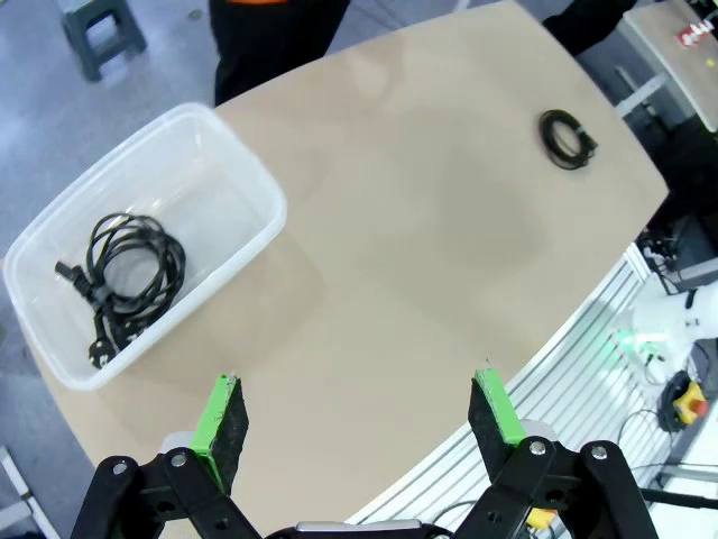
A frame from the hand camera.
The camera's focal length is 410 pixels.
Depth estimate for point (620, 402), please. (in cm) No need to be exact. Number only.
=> 76
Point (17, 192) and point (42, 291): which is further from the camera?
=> point (17, 192)
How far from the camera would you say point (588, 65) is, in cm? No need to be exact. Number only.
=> 202
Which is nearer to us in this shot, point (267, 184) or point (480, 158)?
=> point (267, 184)
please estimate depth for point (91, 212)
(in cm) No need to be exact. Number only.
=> 45
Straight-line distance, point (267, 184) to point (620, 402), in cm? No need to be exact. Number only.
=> 86
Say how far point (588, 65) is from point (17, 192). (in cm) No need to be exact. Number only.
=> 318
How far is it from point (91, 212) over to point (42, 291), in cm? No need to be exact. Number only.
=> 13
